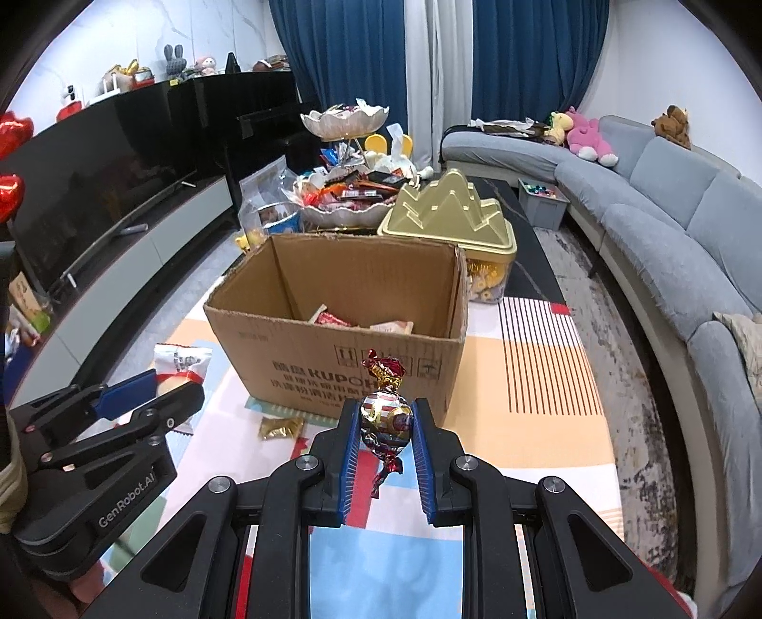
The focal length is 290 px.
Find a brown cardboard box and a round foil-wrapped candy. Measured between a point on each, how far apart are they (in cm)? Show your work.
Brown cardboard box: pixel (292, 362), depth ≈ 24.7 cm
Round foil-wrapped candy: pixel (387, 415), depth ≈ 10.8 cm
Offset in the image plane ≈ 8.2 cm
Depth offset = 24.7 − 10.8 = 13.9 cm
Straight-line distance = √(offset in the image plane² + depth offset²) = √(8.2² + 13.9²) = 16.1 cm
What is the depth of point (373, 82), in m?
1.78
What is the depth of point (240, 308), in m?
0.29
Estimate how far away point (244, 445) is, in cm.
29.1
